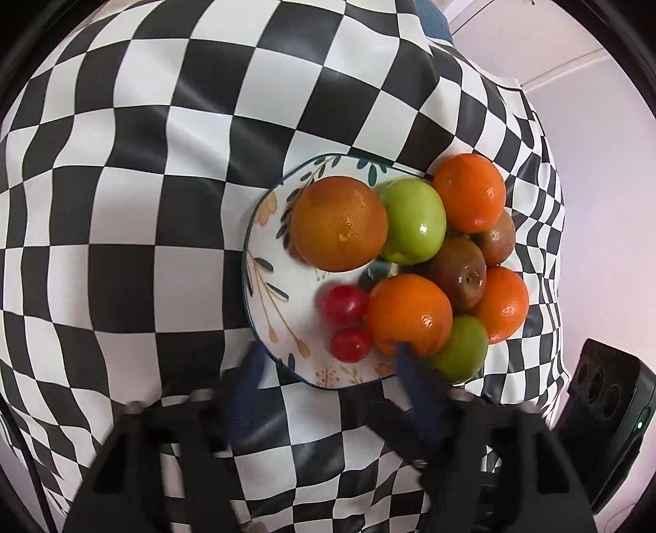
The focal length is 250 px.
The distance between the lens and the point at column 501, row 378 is 23 cm.
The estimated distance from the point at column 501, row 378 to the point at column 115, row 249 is 37 cm.
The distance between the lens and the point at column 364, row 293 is 16 cm.
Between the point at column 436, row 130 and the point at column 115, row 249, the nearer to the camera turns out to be the point at column 115, row 249.
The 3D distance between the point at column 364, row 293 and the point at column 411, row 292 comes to 3 cm.
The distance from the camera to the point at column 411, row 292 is 14 cm.
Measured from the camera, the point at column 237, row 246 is 13 cm away.
